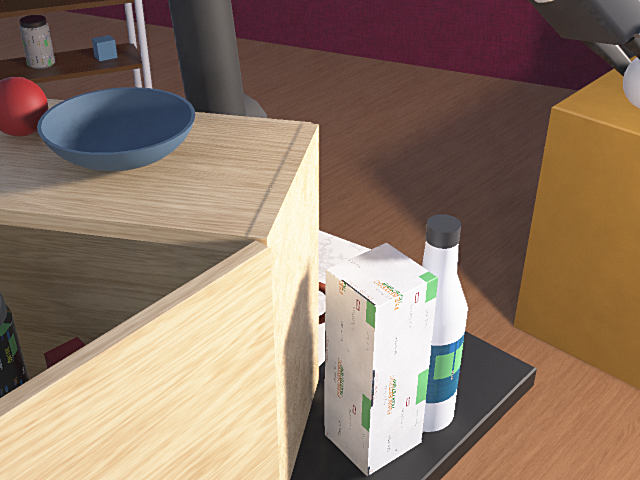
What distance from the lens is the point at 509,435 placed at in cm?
187.8

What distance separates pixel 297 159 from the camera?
663mm

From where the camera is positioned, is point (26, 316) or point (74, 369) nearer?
point (74, 369)

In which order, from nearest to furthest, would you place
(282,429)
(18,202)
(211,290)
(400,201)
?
1. (211,290)
2. (18,202)
3. (282,429)
4. (400,201)

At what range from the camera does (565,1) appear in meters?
0.719

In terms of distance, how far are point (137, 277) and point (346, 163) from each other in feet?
7.027

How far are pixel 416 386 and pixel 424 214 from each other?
76.30 inches

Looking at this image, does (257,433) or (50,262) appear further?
(50,262)

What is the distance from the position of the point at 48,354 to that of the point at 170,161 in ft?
0.994

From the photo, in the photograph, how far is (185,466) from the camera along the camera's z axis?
0.577 m

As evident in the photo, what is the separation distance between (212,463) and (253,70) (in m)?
3.216

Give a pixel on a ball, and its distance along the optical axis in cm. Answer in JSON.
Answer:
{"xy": [20, 106], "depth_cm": 66.6}

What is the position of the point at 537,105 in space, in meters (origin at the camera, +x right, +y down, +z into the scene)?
(0.896, -0.554, 3.372)

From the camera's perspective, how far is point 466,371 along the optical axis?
90.0cm

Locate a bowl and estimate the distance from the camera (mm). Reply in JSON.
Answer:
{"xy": [117, 127], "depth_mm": 697}

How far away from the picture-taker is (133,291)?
2.847ft

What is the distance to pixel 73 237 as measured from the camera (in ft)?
2.765

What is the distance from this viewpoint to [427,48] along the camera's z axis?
3.664 meters

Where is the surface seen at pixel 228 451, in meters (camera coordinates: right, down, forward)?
(-0.069, 0.159, 0.614)
